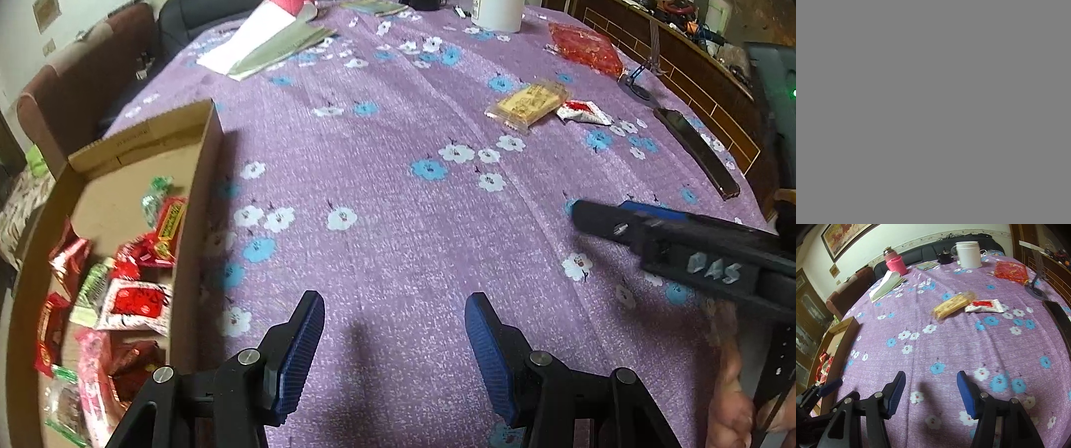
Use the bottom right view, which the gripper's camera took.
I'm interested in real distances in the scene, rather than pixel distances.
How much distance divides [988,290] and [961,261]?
0.198 m

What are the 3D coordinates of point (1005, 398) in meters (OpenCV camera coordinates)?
(0.084, 0.068, 0.090)

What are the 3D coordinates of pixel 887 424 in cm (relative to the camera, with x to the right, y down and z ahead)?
(-6.3, 11.9, 10.4)

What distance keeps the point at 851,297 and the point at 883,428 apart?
1632mm

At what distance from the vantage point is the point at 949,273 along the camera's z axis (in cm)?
33.0

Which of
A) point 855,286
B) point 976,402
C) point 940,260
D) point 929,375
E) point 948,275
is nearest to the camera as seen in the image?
point 976,402

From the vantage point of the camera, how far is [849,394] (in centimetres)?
9.9

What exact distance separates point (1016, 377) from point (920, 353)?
142 mm

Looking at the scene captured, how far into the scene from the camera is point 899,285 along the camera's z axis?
15.87 inches

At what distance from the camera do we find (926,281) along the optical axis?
0.312 m

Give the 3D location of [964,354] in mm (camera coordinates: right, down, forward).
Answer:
(43, 25, 144)

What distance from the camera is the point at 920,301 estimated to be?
0.259 m

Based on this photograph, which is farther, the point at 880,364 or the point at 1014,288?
the point at 1014,288

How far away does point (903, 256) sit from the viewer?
3.853 feet

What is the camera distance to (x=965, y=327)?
0.566 feet

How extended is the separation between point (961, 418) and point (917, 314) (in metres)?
0.203

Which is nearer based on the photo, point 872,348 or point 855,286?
point 872,348

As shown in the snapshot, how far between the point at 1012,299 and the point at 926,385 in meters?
0.242

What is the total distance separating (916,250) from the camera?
1.116 metres

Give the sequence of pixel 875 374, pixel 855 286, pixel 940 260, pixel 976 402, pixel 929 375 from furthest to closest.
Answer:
pixel 855 286
pixel 940 260
pixel 875 374
pixel 929 375
pixel 976 402

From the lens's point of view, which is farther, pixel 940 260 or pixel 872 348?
pixel 940 260

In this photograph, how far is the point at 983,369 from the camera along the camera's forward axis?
0.122 m

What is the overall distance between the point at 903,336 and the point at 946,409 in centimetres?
14.7
